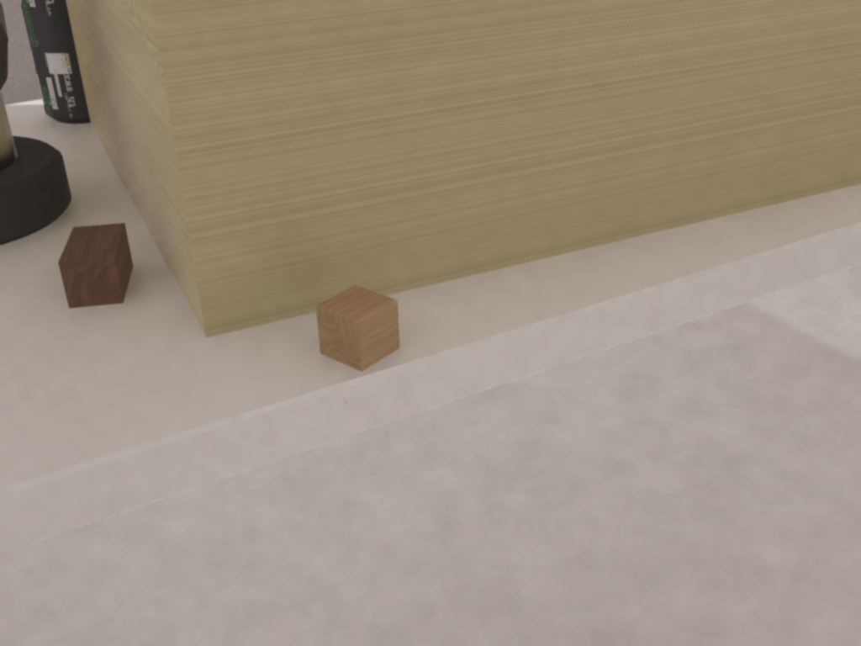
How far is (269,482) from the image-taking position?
4.476 ft

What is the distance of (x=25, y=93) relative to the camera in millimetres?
3183

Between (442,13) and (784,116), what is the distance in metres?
0.24

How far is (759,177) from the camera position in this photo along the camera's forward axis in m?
0.58

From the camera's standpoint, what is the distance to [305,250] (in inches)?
18.46

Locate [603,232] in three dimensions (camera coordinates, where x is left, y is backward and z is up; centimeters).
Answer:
(-10.0, -54.7, 5.2)

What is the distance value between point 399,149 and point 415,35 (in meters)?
0.06

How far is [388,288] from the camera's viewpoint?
50.0cm

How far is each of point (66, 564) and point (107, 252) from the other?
86.6 cm

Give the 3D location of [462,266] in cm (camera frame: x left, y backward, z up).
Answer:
(-1.7, -51.4, 3.1)

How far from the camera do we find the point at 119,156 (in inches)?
25.15

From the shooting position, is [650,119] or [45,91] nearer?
[650,119]

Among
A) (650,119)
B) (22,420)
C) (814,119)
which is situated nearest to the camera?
(22,420)

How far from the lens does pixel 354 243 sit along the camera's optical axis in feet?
1.57

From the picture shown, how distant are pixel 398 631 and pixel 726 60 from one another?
2.628ft

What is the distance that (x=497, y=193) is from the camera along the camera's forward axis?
50.3 cm

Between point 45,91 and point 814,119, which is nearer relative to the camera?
point 814,119
